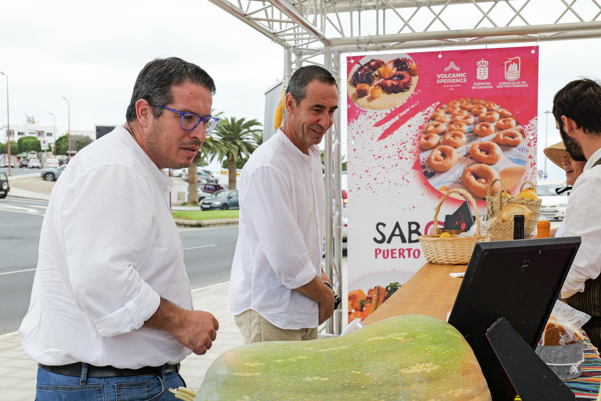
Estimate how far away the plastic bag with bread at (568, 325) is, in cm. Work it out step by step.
Edge pixels: (560, 300), (541, 345)
True size ≈ 13.1 cm
Size in pixels = √((560 − 541)² + (345 − 300)²) = 49 px
Focal length ≈ 610 px
Depth = focal length × true size / size in pixels = 610 × 13.1 / 49 = 163.1 cm
